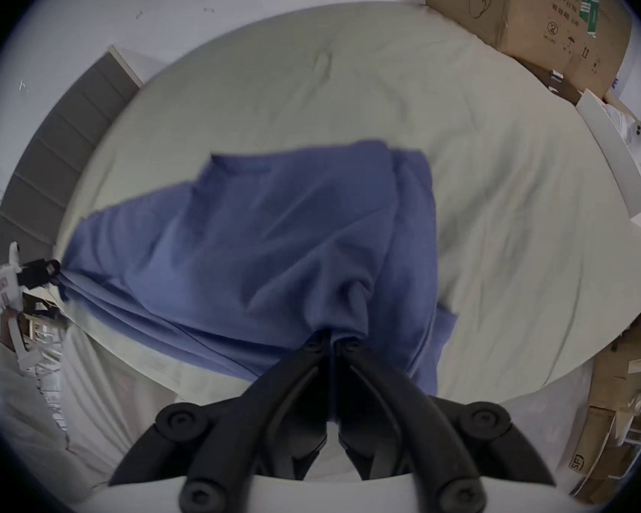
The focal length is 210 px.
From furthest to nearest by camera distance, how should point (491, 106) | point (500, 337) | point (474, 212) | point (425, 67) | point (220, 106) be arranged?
point (220, 106)
point (425, 67)
point (491, 106)
point (474, 212)
point (500, 337)

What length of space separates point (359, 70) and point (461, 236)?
264mm

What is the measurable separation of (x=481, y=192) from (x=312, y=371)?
0.187 metres

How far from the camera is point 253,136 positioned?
0.215 m

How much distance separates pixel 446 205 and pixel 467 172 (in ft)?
0.154

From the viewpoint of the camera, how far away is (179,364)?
0.516ft

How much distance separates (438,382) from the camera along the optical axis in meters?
0.119

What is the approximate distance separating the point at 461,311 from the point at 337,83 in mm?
289

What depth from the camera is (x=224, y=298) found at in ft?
0.503

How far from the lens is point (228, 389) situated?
5.66 inches

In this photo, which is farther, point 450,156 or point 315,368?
point 450,156

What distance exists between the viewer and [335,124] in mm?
195

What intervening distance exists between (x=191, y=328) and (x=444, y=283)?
0.669ft

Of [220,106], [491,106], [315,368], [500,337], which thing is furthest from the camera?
[220,106]

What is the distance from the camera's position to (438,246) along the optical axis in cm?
14.2

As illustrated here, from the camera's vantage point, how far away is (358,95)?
0.204 m

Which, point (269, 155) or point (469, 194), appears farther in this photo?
point (269, 155)

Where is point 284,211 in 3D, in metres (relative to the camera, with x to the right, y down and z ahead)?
(-0.029, -0.036, 0.169)

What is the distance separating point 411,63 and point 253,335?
39.4 centimetres

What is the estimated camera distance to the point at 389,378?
65 mm

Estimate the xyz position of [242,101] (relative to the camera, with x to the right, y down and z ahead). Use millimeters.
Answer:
(-118, -226, 248)

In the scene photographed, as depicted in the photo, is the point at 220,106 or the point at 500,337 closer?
the point at 500,337

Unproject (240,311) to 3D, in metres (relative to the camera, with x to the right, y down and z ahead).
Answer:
(-0.059, 0.041, 0.149)
